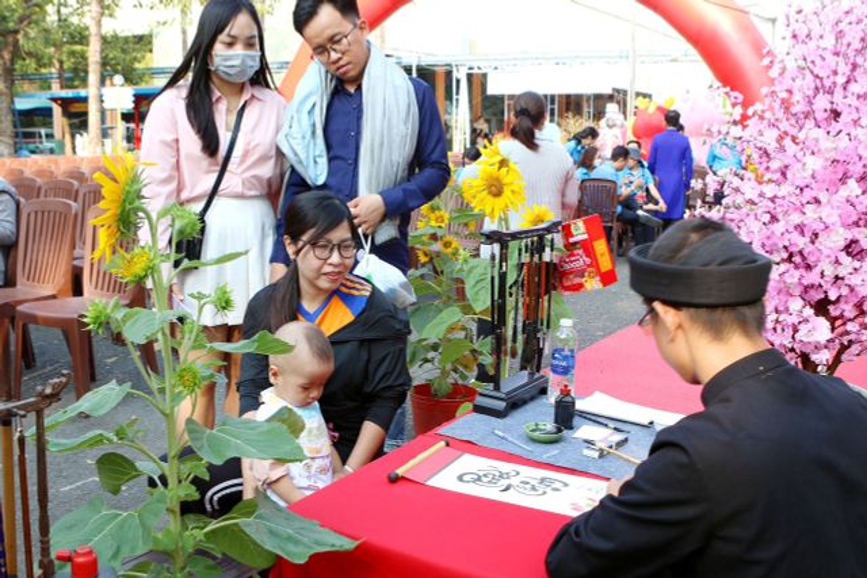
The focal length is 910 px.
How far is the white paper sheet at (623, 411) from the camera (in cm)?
236.7
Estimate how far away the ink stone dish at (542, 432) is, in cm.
213.7
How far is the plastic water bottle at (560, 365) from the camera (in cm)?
257.2
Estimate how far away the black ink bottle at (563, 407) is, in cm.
221.5
